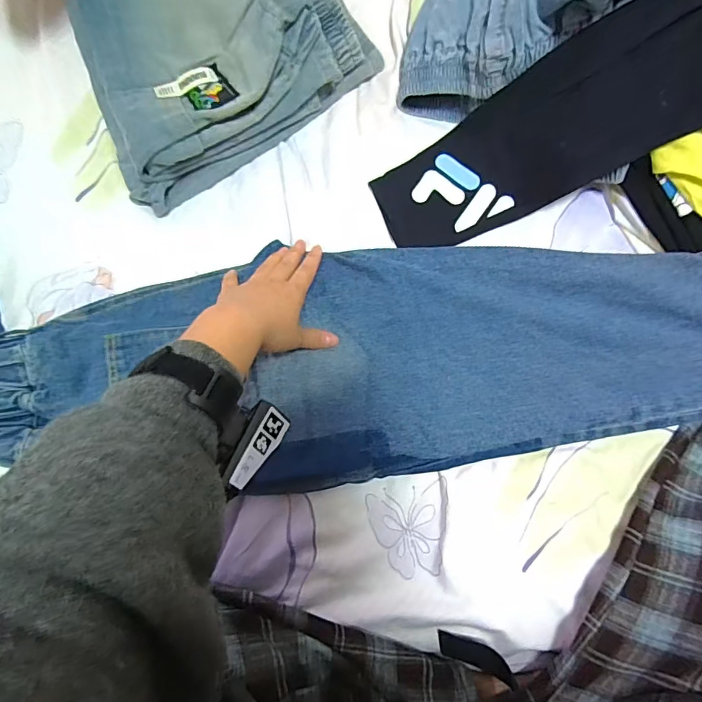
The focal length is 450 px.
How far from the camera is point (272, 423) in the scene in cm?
32.8

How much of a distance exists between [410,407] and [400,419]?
0.047 feet

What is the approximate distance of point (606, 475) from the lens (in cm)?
41.4

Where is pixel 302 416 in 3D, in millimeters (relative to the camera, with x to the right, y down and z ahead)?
(-45, 63, 432)

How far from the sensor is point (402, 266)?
1.449 ft

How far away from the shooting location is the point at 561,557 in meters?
0.406

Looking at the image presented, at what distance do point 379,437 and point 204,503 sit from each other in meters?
0.206

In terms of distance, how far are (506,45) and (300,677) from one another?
555 mm

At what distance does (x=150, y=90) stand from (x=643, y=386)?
0.553m

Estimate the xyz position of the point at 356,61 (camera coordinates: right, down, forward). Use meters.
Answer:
(0.007, -0.308, 0.486)

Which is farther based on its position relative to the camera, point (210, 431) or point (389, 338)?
point (389, 338)

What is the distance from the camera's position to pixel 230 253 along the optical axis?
496 millimetres

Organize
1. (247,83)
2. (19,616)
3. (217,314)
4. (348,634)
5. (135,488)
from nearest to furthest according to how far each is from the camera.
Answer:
(19,616) < (135,488) < (217,314) < (348,634) < (247,83)

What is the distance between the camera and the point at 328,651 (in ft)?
1.246

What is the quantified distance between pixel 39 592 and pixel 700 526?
449 millimetres

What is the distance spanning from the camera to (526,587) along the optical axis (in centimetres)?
40.1

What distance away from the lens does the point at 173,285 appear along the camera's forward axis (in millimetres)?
476

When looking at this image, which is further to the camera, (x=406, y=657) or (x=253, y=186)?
(x=253, y=186)

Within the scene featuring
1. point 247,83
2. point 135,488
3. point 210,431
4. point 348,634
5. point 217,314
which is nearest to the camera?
point 135,488

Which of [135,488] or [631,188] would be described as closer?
[135,488]

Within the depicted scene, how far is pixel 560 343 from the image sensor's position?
0.410 m

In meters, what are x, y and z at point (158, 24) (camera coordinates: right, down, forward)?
(-0.195, -0.332, 0.478)

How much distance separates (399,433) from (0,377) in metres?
0.376
